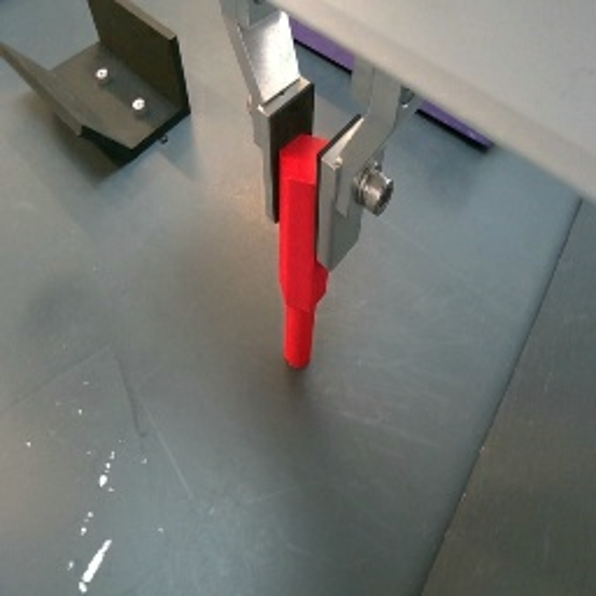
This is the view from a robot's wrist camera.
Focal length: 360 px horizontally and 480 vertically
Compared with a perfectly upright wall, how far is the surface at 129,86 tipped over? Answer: 90°.
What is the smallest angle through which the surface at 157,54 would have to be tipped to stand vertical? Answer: 3°.
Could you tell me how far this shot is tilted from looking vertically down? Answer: 34°.
